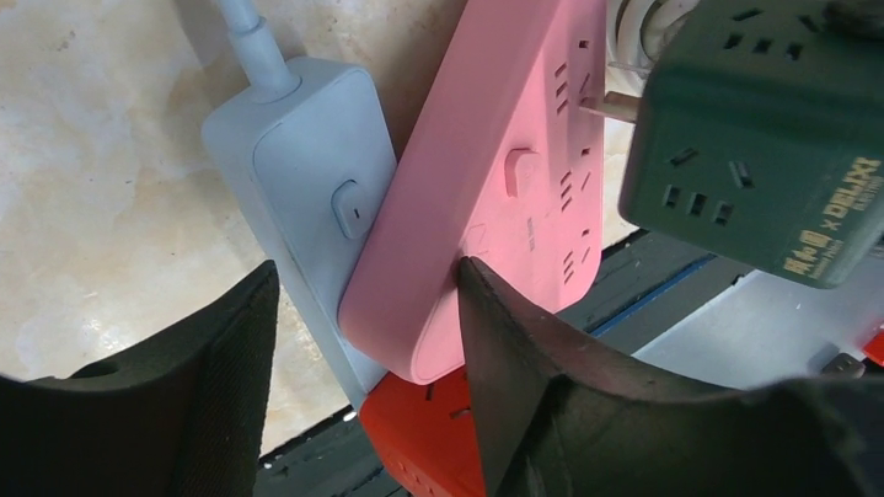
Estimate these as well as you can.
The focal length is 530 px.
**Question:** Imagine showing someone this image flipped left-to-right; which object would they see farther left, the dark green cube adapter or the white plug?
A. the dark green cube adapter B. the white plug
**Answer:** A

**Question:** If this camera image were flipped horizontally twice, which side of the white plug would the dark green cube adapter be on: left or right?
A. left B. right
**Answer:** B

